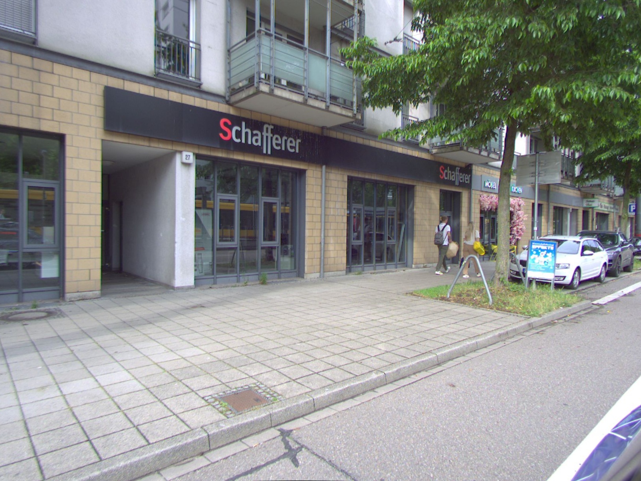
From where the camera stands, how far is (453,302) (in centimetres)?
819

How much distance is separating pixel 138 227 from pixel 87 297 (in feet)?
11.0

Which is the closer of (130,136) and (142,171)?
(130,136)

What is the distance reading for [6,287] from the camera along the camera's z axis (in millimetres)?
8296

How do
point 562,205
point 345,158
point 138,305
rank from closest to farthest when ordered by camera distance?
point 138,305 < point 345,158 < point 562,205

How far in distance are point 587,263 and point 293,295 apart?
9331 mm

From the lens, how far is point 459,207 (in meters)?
17.2

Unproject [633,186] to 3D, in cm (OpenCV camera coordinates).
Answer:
(1626, -271, 2149)

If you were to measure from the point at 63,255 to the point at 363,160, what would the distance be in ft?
27.5

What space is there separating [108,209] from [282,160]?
617 cm

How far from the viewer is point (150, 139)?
317 inches

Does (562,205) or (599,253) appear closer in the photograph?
(599,253)

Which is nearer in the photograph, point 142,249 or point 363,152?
point 142,249

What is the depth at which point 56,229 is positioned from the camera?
7.28m

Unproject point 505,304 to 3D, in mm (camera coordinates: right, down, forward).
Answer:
(3651, 1221, 8052)

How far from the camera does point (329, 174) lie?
11.6m

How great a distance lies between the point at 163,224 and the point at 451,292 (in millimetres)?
6700

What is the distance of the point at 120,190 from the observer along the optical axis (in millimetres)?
11522

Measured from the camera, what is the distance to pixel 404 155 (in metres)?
13.8

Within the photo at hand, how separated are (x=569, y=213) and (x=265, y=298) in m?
25.9

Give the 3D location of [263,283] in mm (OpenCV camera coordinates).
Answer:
(-1409, 1036, 9823)

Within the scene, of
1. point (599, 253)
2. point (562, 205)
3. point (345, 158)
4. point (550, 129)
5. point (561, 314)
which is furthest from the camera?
point (562, 205)

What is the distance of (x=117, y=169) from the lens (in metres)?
11.6
